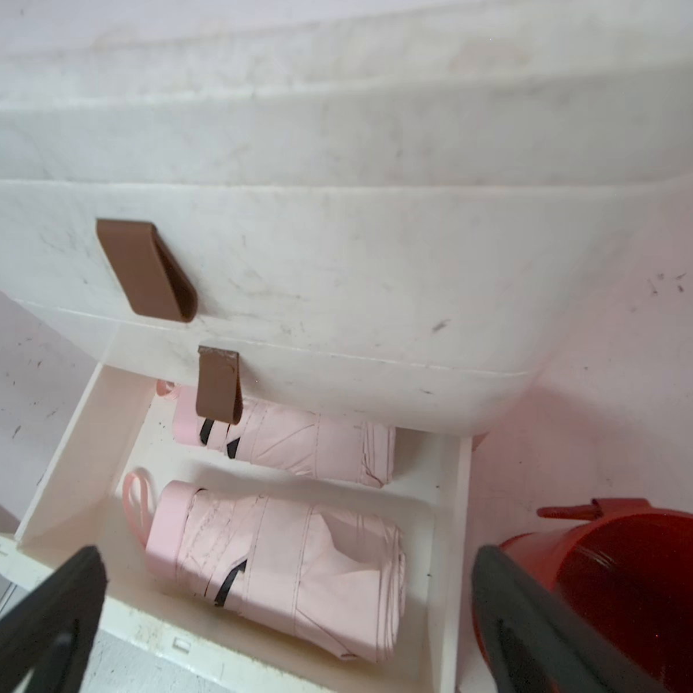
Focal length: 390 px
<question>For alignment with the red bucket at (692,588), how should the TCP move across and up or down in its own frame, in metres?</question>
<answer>To line the gripper up with the red bucket at (692,588) in its own frame, it should move 0.176 metres right and 0.078 metres down.</answer>
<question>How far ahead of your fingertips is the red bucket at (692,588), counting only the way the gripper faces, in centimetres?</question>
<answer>4.8 centimetres from the fingertips.</answer>
